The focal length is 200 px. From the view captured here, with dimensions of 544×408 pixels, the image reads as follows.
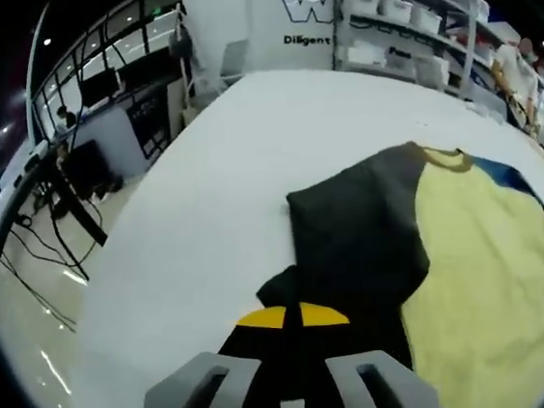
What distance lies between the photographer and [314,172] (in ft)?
0.720

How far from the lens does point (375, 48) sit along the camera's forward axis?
1489 mm

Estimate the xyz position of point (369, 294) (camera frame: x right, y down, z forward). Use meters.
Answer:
(0.061, 0.057, 0.109)

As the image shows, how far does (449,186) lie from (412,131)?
160mm

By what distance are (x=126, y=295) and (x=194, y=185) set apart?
14.2cm

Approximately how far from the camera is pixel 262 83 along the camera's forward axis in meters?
0.580

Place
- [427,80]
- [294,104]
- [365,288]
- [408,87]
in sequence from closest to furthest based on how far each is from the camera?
[365,288]
[294,104]
[408,87]
[427,80]

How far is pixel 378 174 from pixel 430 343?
0.162m

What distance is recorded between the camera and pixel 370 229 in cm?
14.2

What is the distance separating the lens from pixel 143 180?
0.252 m

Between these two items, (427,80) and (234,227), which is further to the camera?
(427,80)

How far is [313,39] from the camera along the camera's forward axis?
177.4cm

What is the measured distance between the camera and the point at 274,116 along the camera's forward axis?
349 mm

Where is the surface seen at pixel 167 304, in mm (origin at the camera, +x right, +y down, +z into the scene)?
(-83, 76, 130)

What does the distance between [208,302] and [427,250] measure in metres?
0.177

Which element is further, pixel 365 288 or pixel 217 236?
pixel 217 236

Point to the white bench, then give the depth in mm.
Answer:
(228,174), 233 mm

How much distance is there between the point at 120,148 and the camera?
144.2cm
